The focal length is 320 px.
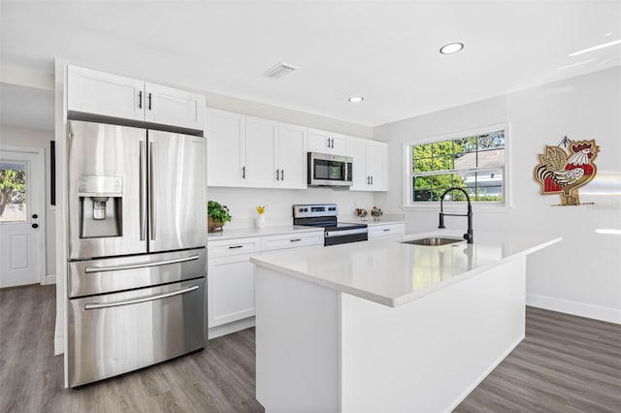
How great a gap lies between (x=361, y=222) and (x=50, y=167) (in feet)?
15.9

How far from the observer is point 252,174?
354cm

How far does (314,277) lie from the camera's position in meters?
1.38

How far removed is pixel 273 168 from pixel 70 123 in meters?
1.98

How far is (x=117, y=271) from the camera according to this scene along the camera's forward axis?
225 cm

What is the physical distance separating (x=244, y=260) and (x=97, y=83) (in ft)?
5.97

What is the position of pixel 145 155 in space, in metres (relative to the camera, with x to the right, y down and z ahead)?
(-1.22, -0.38, 2.37)

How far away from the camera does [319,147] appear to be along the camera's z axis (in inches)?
166

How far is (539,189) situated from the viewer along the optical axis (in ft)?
11.8

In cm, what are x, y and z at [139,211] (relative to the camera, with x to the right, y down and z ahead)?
(-125, 4, 234)

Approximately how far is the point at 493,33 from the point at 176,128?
8.53ft

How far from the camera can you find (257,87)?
3508mm

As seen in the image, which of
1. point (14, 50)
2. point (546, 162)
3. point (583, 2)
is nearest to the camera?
point (583, 2)

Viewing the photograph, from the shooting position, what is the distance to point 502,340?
248 cm

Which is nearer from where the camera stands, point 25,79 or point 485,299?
point 485,299

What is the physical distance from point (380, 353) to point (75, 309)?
6.55ft

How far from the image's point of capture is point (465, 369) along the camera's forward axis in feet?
6.73

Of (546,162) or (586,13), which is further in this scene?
(546,162)

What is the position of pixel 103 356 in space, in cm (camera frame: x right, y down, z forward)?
(-143, 103, 220)

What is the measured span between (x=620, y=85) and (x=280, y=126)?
11.2ft

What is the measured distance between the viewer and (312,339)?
1.46m

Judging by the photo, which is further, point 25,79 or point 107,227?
point 25,79

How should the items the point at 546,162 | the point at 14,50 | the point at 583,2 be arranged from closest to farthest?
the point at 583,2
the point at 14,50
the point at 546,162
